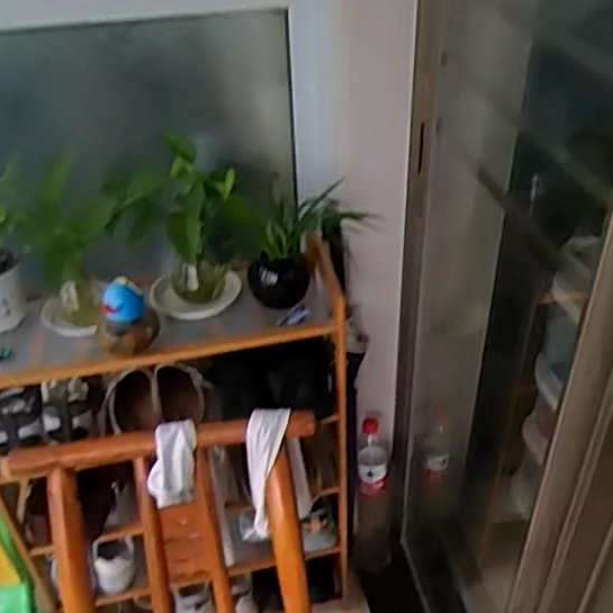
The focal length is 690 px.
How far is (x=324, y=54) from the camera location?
3.777ft

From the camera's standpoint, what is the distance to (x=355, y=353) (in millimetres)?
1268

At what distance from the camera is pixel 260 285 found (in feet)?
3.615

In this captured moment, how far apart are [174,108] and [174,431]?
574 millimetres

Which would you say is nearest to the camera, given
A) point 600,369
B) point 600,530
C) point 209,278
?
point 600,369

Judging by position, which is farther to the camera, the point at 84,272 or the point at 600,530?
the point at 84,272

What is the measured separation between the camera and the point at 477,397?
4.742 feet

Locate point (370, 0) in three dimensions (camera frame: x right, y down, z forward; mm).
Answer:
(89, -420, 981)

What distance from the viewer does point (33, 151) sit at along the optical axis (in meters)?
1.067

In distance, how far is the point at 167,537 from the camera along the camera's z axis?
107.2 cm

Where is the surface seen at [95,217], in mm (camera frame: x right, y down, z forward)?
(-323, -134, 1071)

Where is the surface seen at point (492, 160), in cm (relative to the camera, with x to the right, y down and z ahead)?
(29.8, -23.3, 111.7)

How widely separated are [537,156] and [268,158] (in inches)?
19.92

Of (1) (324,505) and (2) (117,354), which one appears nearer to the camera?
(2) (117,354)

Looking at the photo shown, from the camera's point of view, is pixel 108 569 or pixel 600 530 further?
pixel 108 569

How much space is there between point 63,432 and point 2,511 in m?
0.279

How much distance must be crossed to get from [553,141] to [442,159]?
0.363m

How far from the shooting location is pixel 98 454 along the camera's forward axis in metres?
1.025

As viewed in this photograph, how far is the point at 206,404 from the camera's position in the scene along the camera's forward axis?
1.183 meters

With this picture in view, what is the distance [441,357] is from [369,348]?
0.453 feet

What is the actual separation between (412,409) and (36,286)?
28.42 inches

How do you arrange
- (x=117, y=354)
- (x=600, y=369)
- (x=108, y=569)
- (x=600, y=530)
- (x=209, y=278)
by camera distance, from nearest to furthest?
(x=600, y=369), (x=600, y=530), (x=117, y=354), (x=209, y=278), (x=108, y=569)

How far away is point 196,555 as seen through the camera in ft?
3.514
